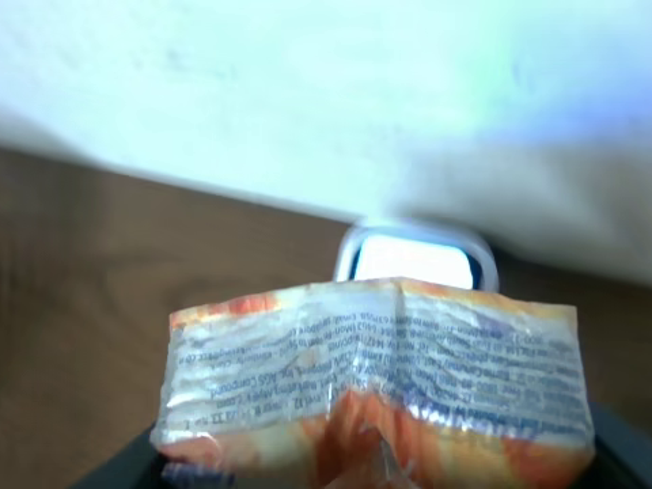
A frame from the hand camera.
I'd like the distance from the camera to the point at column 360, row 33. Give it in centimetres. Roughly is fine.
21
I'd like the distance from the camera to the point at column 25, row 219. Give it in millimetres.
452
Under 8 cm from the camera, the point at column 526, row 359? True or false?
true
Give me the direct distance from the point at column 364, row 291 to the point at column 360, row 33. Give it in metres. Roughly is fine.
0.17
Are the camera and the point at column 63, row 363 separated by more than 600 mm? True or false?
false
